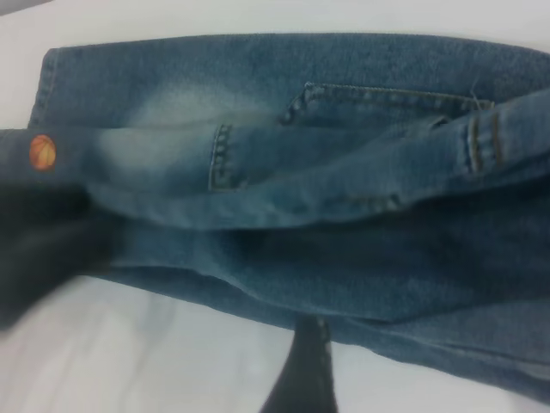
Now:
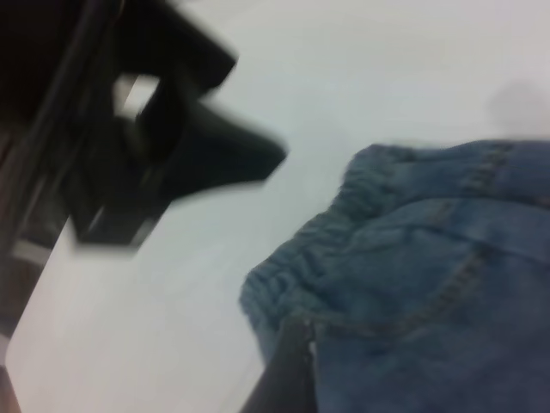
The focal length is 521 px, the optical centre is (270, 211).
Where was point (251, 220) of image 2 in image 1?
out of view
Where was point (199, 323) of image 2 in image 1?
out of view
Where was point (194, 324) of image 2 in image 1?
out of view
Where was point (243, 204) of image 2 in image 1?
out of view
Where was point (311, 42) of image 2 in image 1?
out of view
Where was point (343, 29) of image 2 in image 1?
out of view
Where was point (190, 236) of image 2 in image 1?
out of view
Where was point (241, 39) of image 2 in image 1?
out of view
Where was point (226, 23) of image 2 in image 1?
out of view
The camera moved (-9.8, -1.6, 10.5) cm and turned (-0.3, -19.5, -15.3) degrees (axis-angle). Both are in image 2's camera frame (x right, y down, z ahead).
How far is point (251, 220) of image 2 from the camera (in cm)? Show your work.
Same point in image 1: out of view, so can't triangulate
Depth ≈ 43.3 cm
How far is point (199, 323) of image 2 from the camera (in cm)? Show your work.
Same point in image 1: out of view, so can't triangulate
Depth ≈ 43.7 cm
